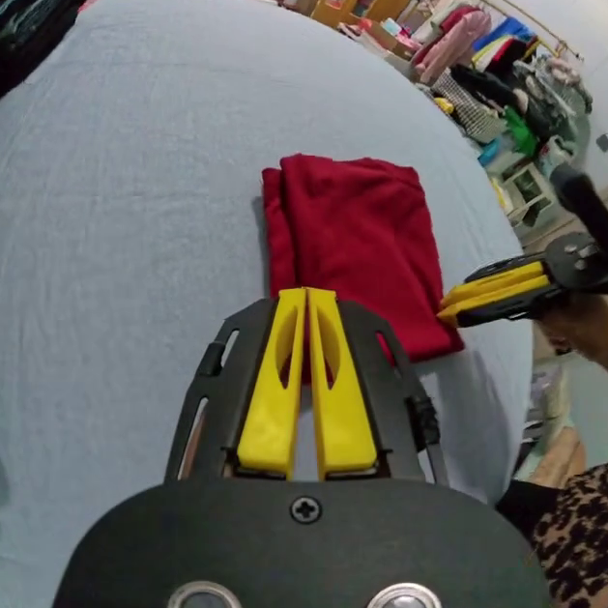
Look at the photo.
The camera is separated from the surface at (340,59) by 47.4 cm.
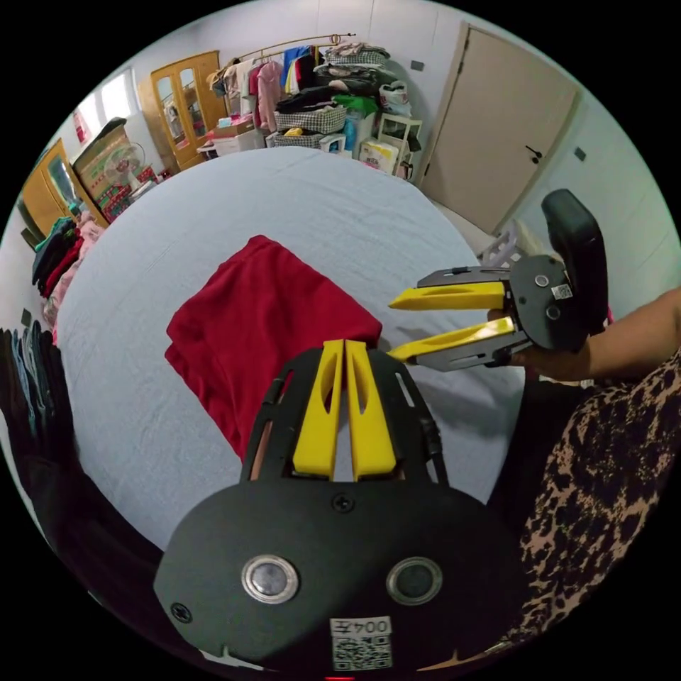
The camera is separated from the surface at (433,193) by 154.7 cm.
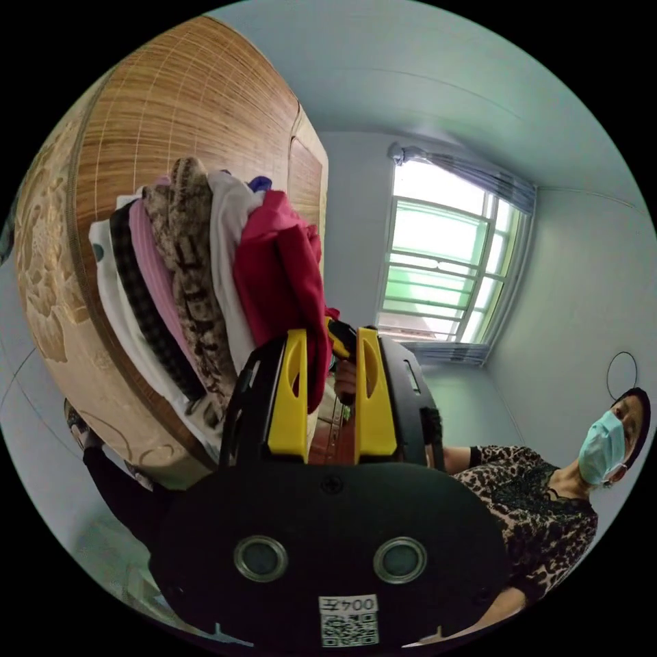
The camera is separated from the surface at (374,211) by 193.8 cm.
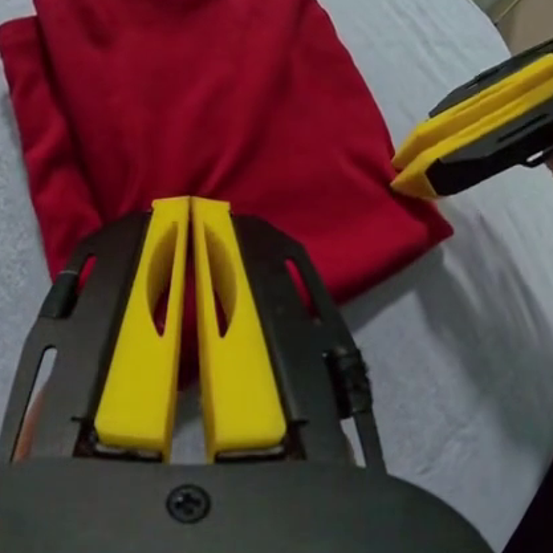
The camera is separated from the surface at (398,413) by 20.0 cm.
